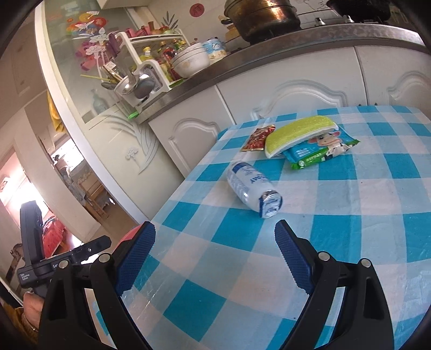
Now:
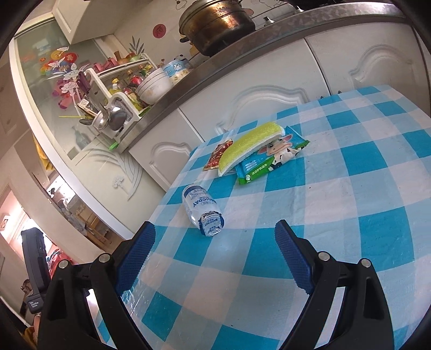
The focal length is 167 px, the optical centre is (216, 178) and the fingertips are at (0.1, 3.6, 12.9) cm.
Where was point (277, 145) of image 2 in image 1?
[327, 138]
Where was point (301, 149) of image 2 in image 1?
[351, 146]
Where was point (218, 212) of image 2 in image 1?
[279, 192]
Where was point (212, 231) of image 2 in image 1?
[270, 212]
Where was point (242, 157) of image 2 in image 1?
[294, 143]
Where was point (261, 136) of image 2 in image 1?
[315, 126]
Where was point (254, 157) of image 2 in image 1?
[304, 145]
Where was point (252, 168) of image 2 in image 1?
[305, 155]
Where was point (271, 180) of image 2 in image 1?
[323, 170]
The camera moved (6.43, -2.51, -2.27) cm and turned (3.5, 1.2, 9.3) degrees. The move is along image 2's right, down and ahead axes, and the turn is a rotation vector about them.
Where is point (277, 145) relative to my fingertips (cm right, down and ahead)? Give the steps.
In image 1: (327, 138)
Lens distortion: too large to triangulate
Depth by eye ≈ 24.5 cm
Right of the camera ≈ 9.5 cm
Down from the camera ≈ -5.1 cm
From the fingertips = (right, down, depth) - fingertips = (9.5, -5.1, 24.5) - (0.1, 3.6, 12.9) = (9.4, -8.7, 11.6) cm
Between the fingers? no
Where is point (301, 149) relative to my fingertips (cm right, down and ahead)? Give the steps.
In image 1: (351, 146)
Lens distortion: too large to triangulate
Depth by eye ≈ 20.6 cm
Right of the camera ≈ 11.6 cm
Down from the camera ≈ -4.0 cm
From the fingertips = (right, down, depth) - fingertips = (11.6, -4.0, 20.6) - (0.1, 3.6, 12.9) = (11.5, -7.6, 7.7) cm
Between the fingers? no
